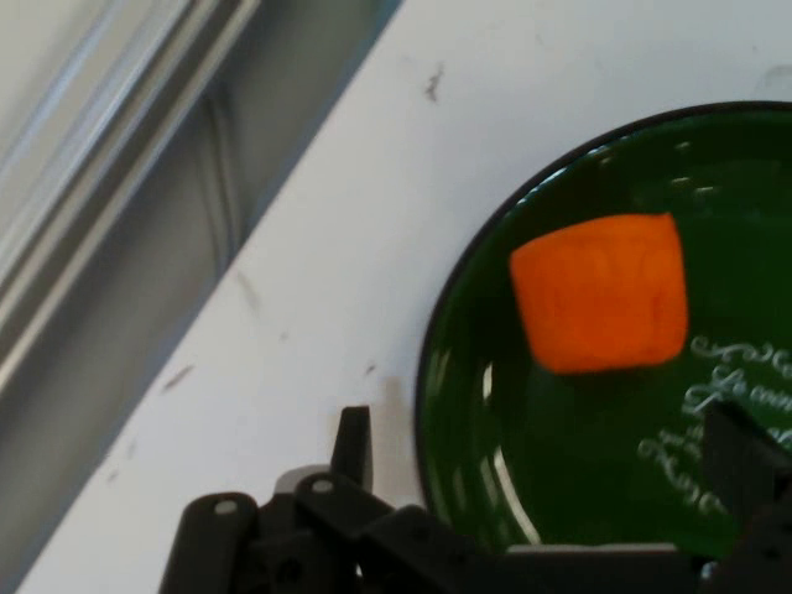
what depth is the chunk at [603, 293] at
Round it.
25 centimetres
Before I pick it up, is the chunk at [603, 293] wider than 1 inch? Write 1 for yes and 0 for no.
1
